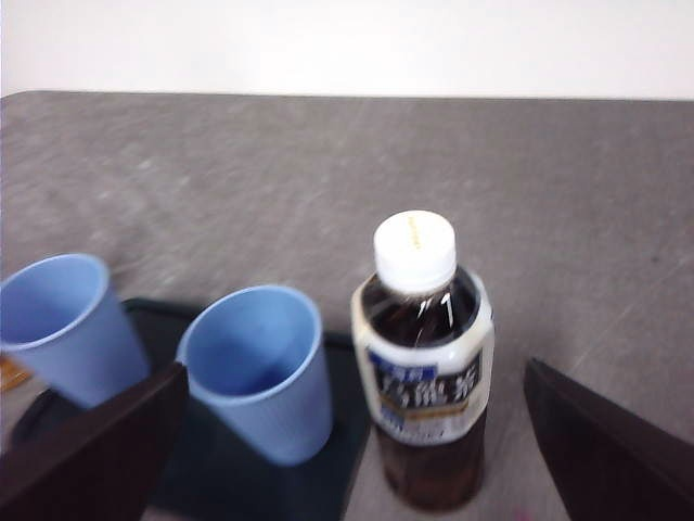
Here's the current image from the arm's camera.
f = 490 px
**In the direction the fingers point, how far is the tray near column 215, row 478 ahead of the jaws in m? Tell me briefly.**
0.154 m from the fingertips.

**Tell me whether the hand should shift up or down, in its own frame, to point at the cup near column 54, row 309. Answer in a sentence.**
Go down.

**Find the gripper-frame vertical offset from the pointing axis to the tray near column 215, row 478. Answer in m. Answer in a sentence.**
It's 0.188 m down.

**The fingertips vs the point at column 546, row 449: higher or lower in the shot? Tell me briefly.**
In the shot, the fingertips appear higher than the point at column 546, row 449.

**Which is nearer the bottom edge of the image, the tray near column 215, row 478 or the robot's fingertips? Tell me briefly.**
The tray near column 215, row 478 is nearer the bottom of the image than the robot's fingertips.

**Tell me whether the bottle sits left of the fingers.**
No

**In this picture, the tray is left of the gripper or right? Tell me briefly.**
Left, that's it.

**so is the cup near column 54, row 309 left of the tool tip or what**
Yes

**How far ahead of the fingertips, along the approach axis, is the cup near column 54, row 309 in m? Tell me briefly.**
Estimated 0.222 m.

